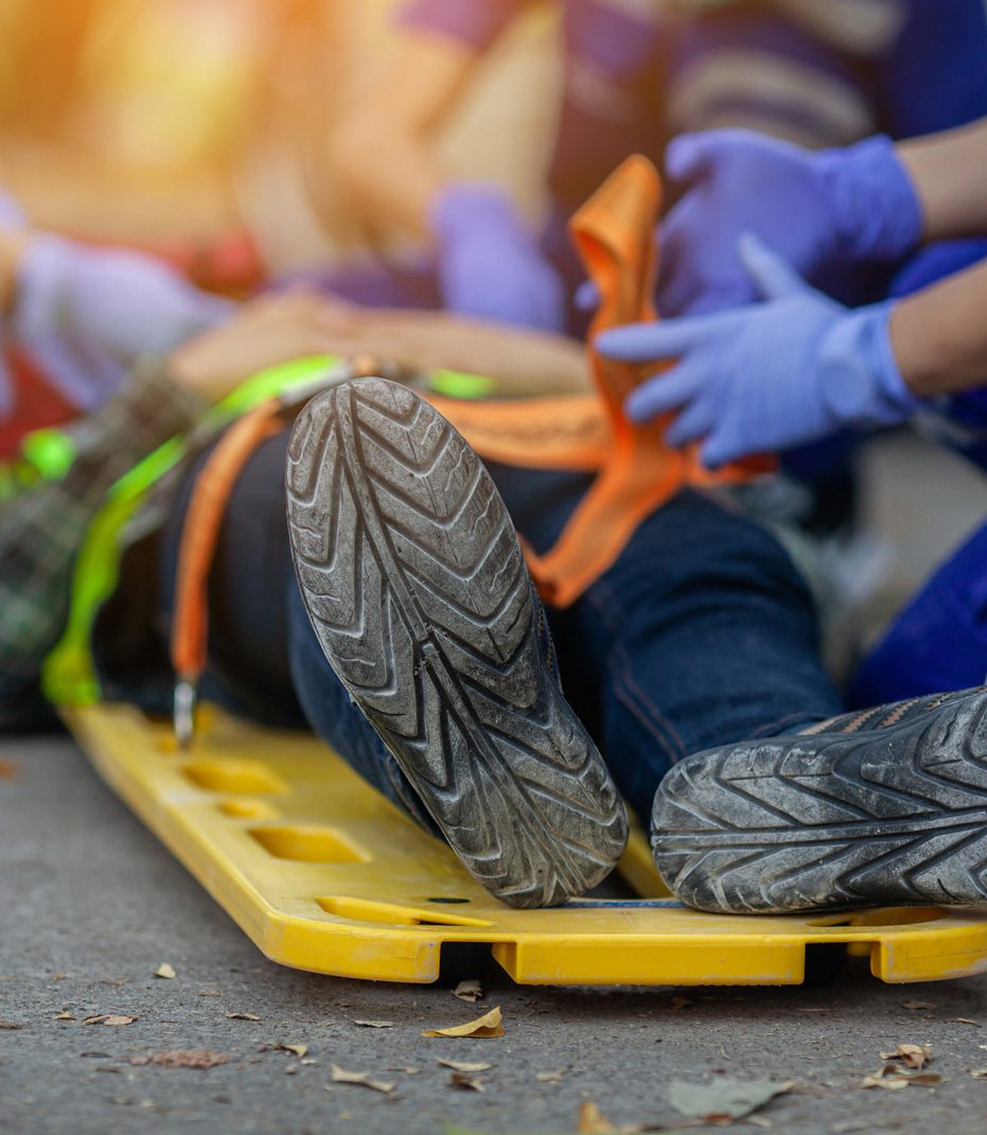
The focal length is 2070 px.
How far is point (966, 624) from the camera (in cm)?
136.4
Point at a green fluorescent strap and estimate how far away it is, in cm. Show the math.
Pixel: (130, 491)
Opposite edges: (42, 668), (338, 359)
Apparent size = sqrt((338 - 42)**2 + (668 - 359)**2) = 428 px
True size ~ 33.7 cm
Distance = focal length * true size / apparent size = 2070 * 33.7 / 428 = 163.0 cm
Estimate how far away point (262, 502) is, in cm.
134.8
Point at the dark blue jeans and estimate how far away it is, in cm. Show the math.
Pixel: (613, 643)
Opposite edges: (163, 597), (817, 651)
Apparent size = sqrt((817 - 163)**2 + (651 - 597)**2) = 656 px
True size ~ 39.5 cm
Distance = focal length * true size / apparent size = 2070 * 39.5 / 656 = 124.6 cm
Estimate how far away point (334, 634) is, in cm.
105.4
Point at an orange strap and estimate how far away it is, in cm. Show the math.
Pixel: (512, 436)
Opposite edges: (172, 635), (652, 318)
Apparent size = sqrt((652 - 172)**2 + (635 - 318)**2) = 575 px
True size ~ 38.3 cm
Distance = focal length * true size / apparent size = 2070 * 38.3 / 575 = 137.9 cm
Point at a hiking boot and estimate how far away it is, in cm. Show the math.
Pixel: (446, 642)
Opposite edges: (328, 391), (564, 901)
Apparent size = sqrt((564 - 328)**2 + (901 - 391)**2) = 562 px
True size ~ 28.6 cm
Distance = focal length * true size / apparent size = 2070 * 28.6 / 562 = 105.3 cm
